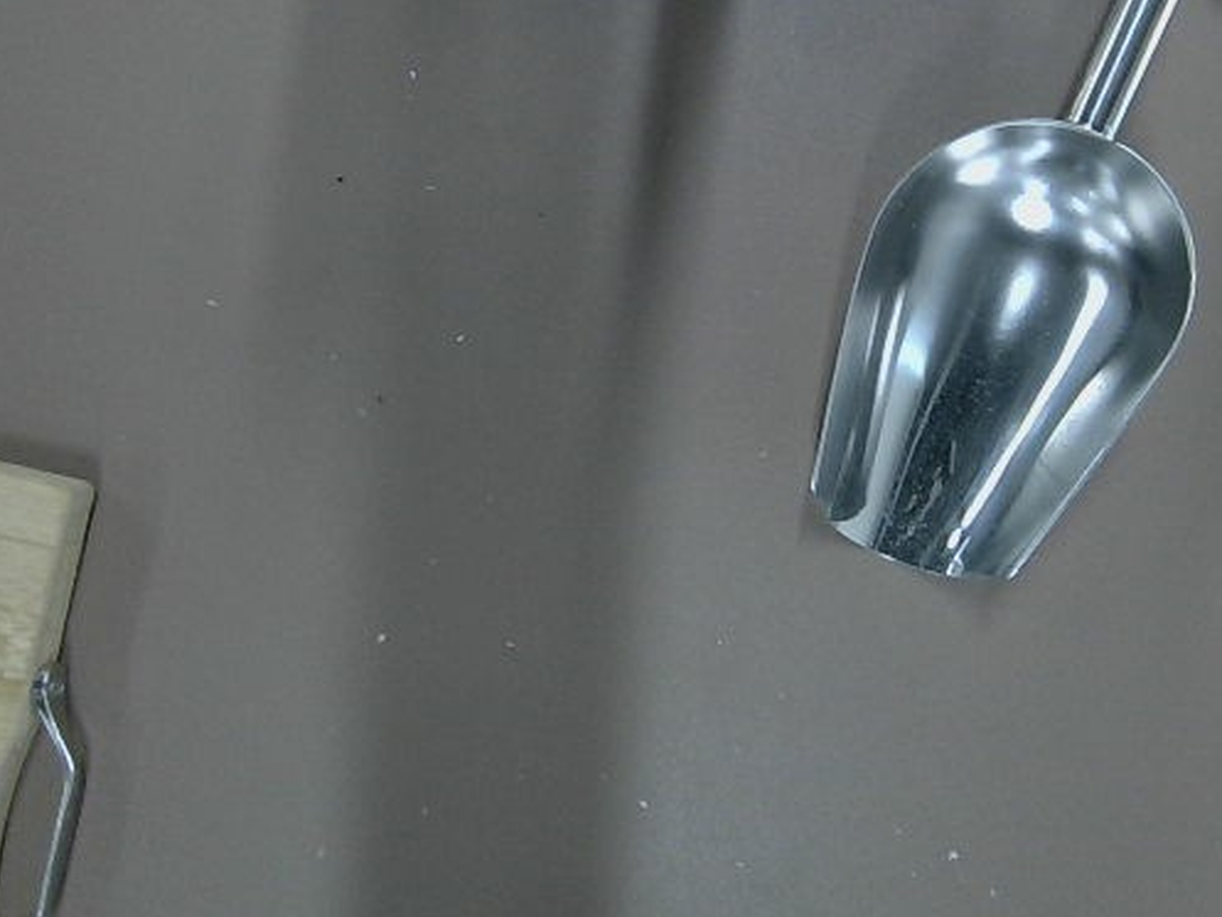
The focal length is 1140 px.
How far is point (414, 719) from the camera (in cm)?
38.1
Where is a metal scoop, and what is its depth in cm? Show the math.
Pixel: (1001, 367)
Edge pixels: (964, 136), (1196, 285)
Span in the image = √((1196 - 964)² + (285 - 136)²) = 276 px
Real span ≈ 8.4 cm
Distance from the camera = focal length × real span / span in the image = 1140 × 8.4 / 276 = 34.7 cm
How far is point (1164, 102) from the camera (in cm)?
38.6
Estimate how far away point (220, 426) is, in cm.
38.6
